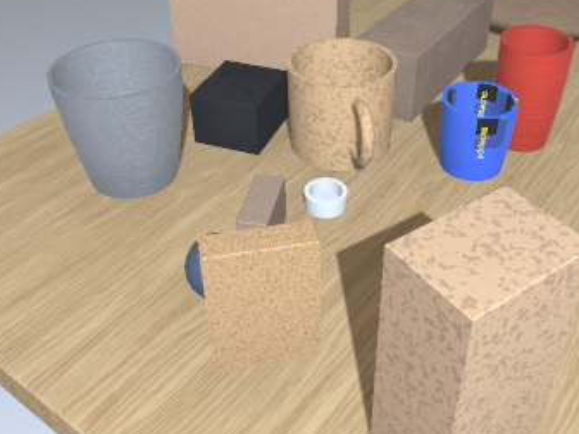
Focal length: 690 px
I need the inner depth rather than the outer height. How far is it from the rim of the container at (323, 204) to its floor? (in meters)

0.010

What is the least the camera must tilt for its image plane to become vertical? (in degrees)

40

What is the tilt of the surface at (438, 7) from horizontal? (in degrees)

0

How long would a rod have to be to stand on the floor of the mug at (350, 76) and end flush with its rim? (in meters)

0.071

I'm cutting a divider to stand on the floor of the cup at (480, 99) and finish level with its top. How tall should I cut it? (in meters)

0.053

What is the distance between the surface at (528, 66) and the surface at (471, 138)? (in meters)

0.073

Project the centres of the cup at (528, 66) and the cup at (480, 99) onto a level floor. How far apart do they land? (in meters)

0.062

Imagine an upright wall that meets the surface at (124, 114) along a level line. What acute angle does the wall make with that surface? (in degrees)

5

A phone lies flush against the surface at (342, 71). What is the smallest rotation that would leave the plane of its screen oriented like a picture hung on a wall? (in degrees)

1

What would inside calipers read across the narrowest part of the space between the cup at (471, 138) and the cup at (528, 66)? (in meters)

0.005

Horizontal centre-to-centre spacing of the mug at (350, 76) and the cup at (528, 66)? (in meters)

0.154

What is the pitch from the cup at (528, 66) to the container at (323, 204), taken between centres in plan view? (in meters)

0.191

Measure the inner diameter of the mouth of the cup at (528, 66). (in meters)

0.048

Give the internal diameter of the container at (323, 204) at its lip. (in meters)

0.025

